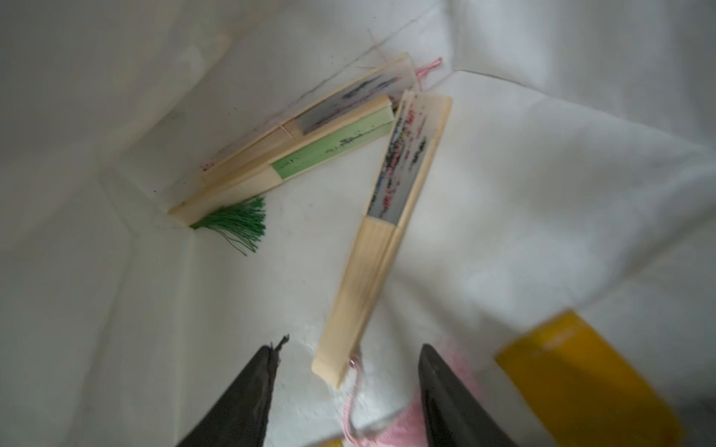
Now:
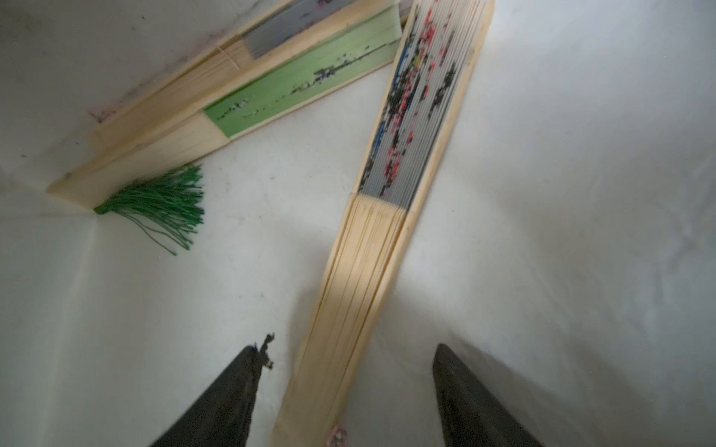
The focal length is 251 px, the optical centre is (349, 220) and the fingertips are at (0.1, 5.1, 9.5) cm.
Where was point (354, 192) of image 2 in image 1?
[364, 215]
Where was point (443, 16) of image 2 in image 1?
[419, 108]
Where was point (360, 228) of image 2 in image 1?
[367, 237]
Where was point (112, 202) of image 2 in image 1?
[204, 220]
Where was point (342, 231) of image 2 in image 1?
[356, 239]
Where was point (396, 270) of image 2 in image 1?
[390, 262]
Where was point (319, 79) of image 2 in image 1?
[343, 144]
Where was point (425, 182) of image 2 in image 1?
[407, 209]
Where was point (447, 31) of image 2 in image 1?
[421, 117]
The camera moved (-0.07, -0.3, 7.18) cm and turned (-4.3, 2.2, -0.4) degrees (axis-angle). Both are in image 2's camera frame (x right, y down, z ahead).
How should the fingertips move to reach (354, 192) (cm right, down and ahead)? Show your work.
Same point in image 1: (364, 215)
Lens distortion: small
Without the rotation = (364, 215) rotated by (4.3, -2.2, 0.4) degrees = (354, 196)
Shift in y = 196 - 192 = 4 px, too small to triangulate
Depth: about 11.9 cm
Right of the camera = (x - centre x) * depth / focal length = (354 - 349) * 11.9 / 251 = 0.2 cm
Down from the camera = (y - centre y) * depth / focal length = (192 - 220) * 11.9 / 251 = -1.3 cm
From the fingertips = (right, down, depth) - fingertips = (0.2, -1.3, 11.9) - (0.1, 5.1, 9.5) = (0.1, -6.4, 2.4) cm
Is that point where the fingertips would close? no
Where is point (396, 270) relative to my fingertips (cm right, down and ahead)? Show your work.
Same point in image 1: (390, 262)
Lens distortion: small, but non-square pixels can throw off triangulation
Depth: about 11.5 cm
Right of the camera = (x - centre x) * depth / focal length = (396 - 349) * 11.5 / 251 = 2.2 cm
Down from the camera = (y - centre y) * depth / focal length = (270 - 220) * 11.5 / 251 = 2.3 cm
From the fingertips = (right, down, depth) - fingertips = (2.2, 2.3, 11.5) - (0.1, 5.1, 9.5) = (2.1, -2.8, 2.0) cm
Is that point where the fingertips would close? no
